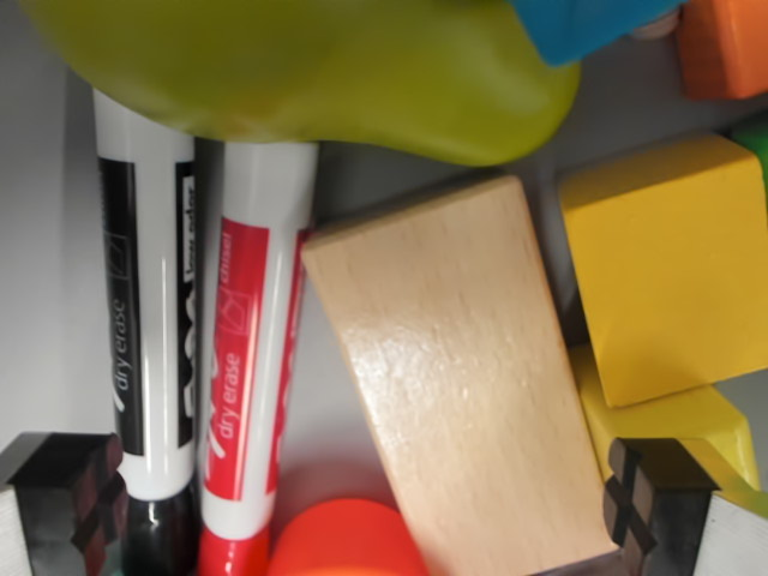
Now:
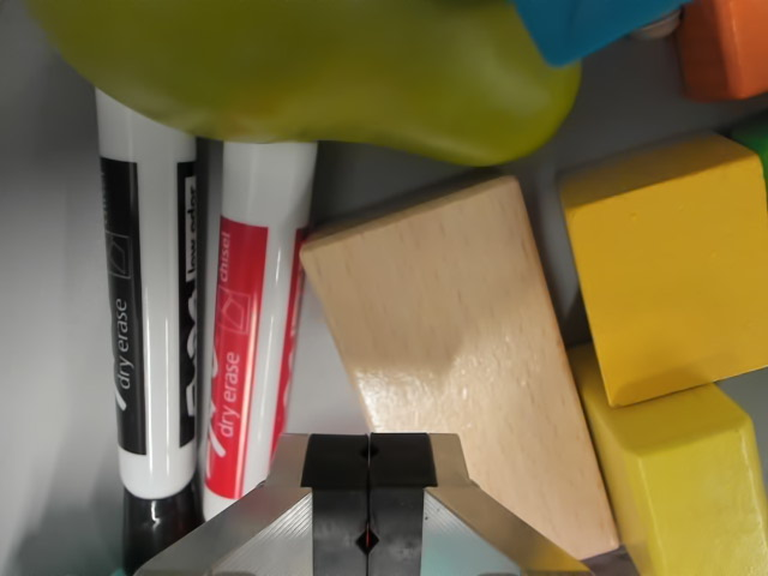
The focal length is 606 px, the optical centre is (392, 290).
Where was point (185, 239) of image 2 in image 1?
[183, 239]
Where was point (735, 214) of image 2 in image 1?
[735, 214]
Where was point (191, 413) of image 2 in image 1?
[189, 414]
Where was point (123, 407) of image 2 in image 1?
[121, 408]
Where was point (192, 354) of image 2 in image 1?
[190, 355]
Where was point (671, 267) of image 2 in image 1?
[672, 267]
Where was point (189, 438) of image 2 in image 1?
[187, 439]
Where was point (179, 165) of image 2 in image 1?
[177, 165]
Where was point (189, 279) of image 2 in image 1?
[187, 279]
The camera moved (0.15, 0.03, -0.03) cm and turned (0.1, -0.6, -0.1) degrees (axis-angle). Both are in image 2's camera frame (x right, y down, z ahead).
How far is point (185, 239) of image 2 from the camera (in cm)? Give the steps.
Same point in image 1: (183, 239)
Lens distortion: small
Without the rotation = (183, 239) rotated by (-0.1, 0.6, 0.1) degrees = (190, 240)
Disparity in x = 190 − 185 = 5 px, too small to triangulate
Depth ≈ 12.6 cm
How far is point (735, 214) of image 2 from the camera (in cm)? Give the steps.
Same point in image 1: (735, 214)
Lens distortion: small
Without the rotation = (735, 214) rotated by (-0.1, 0.6, 0.1) degrees = (743, 215)
Disparity in x = 743 − 735 = 8 px, too small to triangulate
Depth ≈ 10.4 cm
